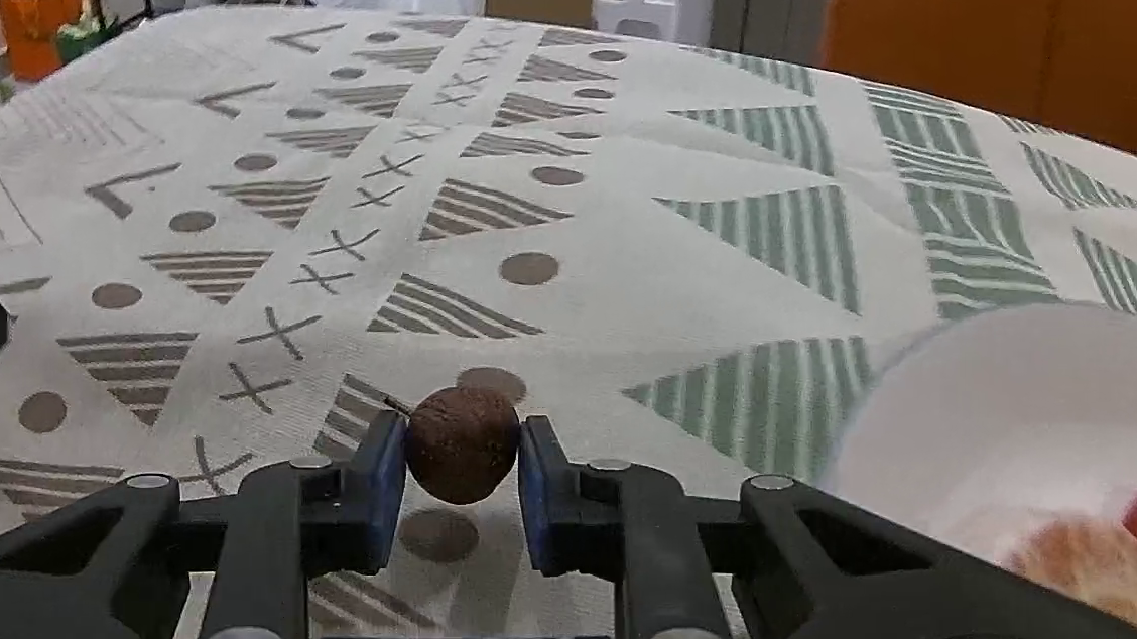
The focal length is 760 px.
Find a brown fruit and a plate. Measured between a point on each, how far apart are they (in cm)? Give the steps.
Brown fruit: at (461, 444), depth ~ 13.0 cm
Plate: at (980, 389), depth ~ 15.4 cm
Offset across the image ~ 12.9 cm
Depth offset = 15.4 - 13.0 = 2.4 cm
Total distance = sqrt(offset across the image**2 + depth offset**2) = sqrt(12.9**2 + 2.4**2) = 13.1 cm
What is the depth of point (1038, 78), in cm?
51.1
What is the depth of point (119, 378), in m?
0.21
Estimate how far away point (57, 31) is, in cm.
202.0
